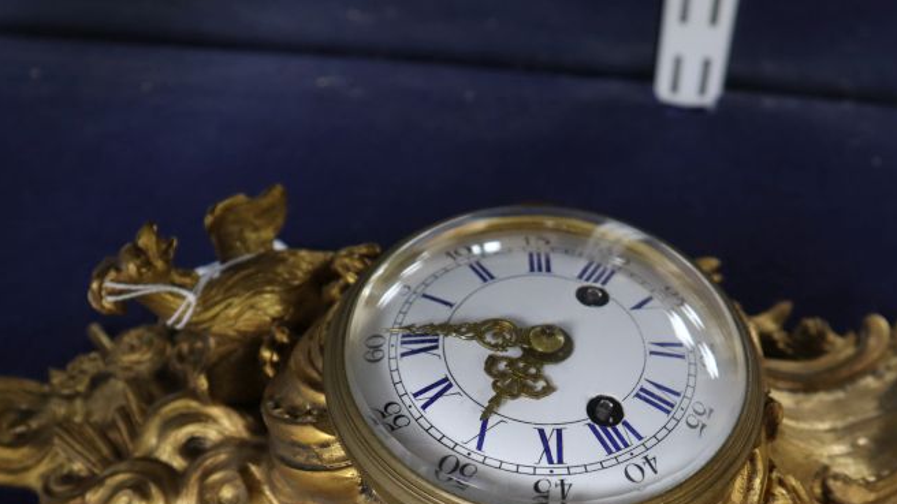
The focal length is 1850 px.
The clock dial seen at (546,361) appears at a camera distance of 429 millimeters.
